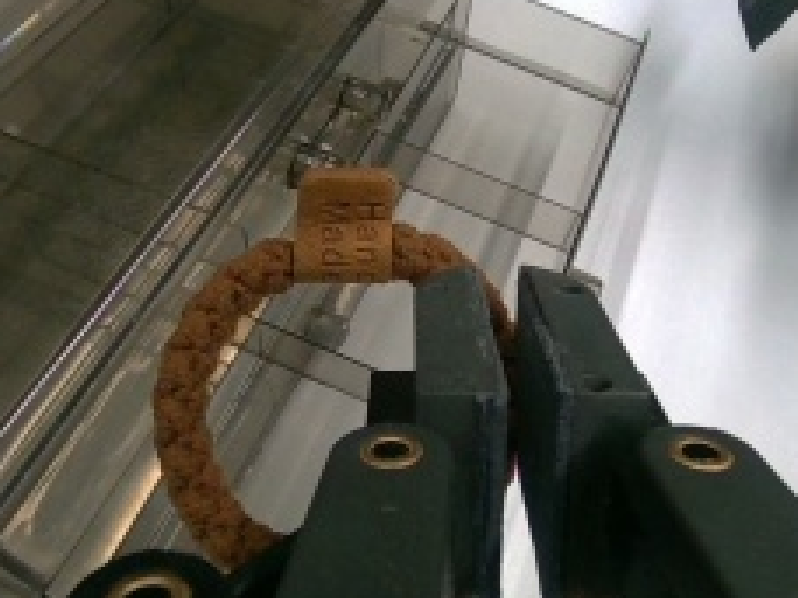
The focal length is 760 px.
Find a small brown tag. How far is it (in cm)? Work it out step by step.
Pixel: (344, 197)
Edge pixels: (299, 225), (390, 225)
Size in the image = 390 - 299 = 91 px
Actual size ~ 1.2 cm
Distance = focal length * actual size / size in the image = 760 * 1.2 / 91 = 10.0 cm
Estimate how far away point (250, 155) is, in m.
0.150
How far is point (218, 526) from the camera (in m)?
0.089
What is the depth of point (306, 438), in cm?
22.6
